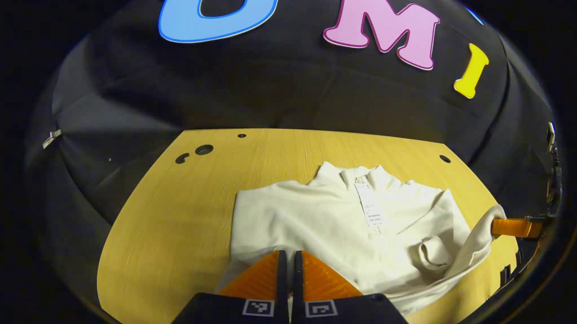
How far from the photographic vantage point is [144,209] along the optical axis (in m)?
0.290

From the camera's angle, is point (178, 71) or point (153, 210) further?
point (178, 71)

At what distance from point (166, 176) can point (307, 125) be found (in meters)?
0.455

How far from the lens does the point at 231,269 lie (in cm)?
20.4

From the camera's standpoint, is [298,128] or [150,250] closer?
[150,250]

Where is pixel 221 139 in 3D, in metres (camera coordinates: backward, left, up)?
(-0.538, 0.211, 0.083)

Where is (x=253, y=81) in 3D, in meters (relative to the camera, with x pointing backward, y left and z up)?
(-0.433, 0.093, 0.245)

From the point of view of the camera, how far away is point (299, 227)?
0.255 m

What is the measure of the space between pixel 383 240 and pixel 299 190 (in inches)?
7.27

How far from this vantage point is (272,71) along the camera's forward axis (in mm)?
410

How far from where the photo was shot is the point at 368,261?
0.204 m

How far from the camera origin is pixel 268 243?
0.246 m

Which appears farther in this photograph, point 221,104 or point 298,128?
point 298,128

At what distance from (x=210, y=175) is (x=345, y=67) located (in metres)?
0.454

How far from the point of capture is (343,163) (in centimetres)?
45.0

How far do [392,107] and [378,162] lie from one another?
20.9cm

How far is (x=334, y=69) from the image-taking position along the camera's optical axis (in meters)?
0.399
